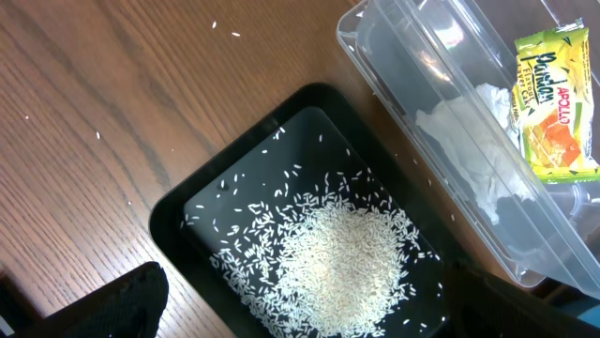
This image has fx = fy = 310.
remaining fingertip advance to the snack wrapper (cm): 18.6
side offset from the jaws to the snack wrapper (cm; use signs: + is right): +21.4
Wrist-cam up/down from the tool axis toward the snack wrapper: up
